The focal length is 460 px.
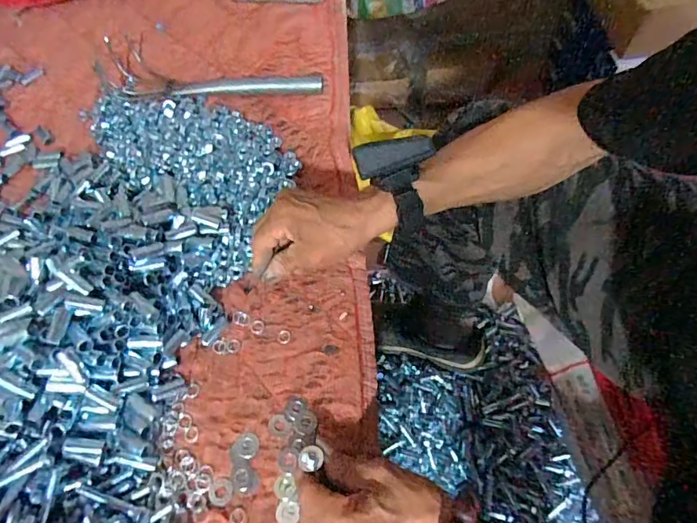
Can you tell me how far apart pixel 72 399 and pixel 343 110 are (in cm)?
46.7

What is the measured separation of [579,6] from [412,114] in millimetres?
440

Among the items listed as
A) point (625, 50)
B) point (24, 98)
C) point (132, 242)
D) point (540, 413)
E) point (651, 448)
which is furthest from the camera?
point (625, 50)

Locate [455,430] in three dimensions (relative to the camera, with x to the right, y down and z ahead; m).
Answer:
(0.182, 0.290, 0.801)

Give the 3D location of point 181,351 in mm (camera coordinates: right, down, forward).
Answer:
(-170, 92, 459)

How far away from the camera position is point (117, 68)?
0.64m

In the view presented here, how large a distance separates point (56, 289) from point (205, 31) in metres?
0.49

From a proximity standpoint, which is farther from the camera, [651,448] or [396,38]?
[396,38]

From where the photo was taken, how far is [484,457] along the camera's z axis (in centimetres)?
77.9

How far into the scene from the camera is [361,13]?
3.496 feet

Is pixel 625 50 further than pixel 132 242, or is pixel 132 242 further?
pixel 625 50

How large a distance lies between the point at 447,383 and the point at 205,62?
2.202 feet

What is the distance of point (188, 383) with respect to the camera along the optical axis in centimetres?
44.6

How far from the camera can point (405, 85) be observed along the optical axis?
1241mm

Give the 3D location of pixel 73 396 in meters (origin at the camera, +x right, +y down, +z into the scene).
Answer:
(-0.246, 0.120, 0.398)

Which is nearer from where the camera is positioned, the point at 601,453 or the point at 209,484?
the point at 209,484

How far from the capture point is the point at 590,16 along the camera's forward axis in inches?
41.87

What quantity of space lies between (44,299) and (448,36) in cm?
112.2

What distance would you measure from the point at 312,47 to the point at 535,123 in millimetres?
408

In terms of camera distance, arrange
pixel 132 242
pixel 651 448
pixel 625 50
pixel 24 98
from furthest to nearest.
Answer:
pixel 625 50 → pixel 24 98 → pixel 651 448 → pixel 132 242

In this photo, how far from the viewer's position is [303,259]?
0.44 metres

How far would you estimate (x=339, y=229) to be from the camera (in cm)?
41.5

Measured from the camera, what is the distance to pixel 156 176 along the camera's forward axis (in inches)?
21.22
